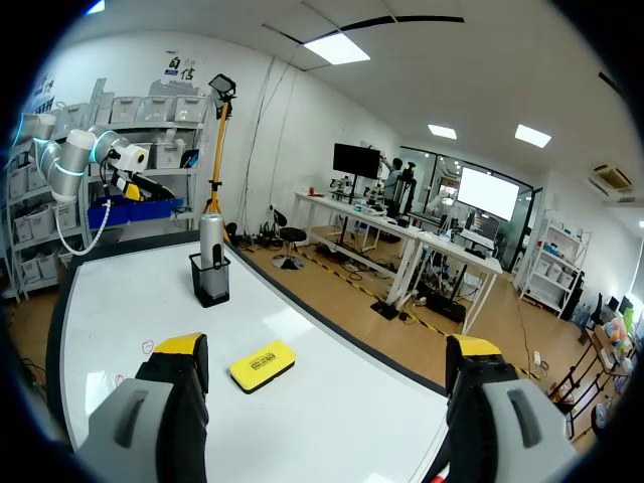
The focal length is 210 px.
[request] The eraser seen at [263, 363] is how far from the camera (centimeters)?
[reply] Depth: 28.2 cm.
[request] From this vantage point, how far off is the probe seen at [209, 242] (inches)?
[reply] 14.6 in or so.
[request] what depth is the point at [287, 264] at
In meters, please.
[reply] It's roughly 2.344 m from the lens.
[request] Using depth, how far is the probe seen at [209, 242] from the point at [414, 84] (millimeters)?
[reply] The distance is about 3332 mm.
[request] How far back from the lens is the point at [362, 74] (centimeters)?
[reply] The point at [362, 74] sits about 236.1 cm away.
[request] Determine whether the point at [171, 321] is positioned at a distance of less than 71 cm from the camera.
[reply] yes
